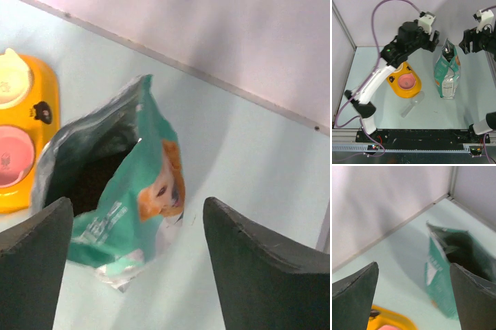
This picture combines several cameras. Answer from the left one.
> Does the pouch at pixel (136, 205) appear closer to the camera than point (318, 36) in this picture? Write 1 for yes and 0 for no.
1
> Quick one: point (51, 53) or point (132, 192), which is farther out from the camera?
point (51, 53)
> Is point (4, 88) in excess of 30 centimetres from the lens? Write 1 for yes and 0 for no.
1
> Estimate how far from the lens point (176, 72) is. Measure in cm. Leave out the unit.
72.2
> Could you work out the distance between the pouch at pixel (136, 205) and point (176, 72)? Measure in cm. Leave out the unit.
51.0
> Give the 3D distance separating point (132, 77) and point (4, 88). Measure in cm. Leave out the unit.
29.0
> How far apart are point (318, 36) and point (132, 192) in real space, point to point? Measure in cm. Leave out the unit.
47.3
